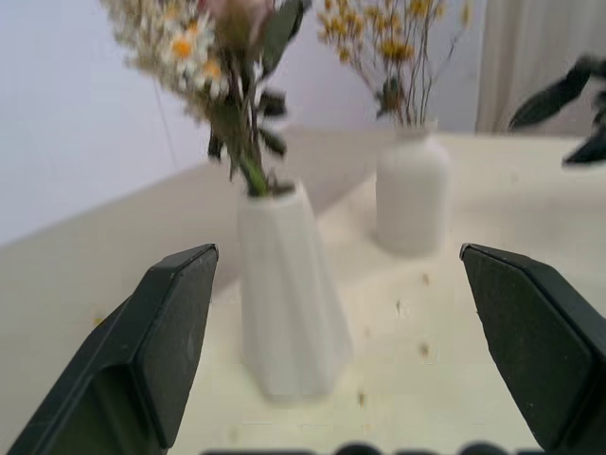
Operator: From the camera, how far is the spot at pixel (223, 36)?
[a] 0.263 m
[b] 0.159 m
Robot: [b]
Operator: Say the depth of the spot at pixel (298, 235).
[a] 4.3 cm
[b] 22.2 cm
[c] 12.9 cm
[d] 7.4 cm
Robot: [b]
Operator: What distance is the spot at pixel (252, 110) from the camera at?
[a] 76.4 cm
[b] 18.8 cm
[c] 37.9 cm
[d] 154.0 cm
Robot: [b]
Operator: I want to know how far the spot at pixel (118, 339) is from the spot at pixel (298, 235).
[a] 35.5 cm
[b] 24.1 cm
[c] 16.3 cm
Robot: [c]
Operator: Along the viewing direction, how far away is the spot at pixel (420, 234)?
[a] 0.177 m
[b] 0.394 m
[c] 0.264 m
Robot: [b]
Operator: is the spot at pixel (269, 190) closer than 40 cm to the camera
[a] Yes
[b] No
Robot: [a]
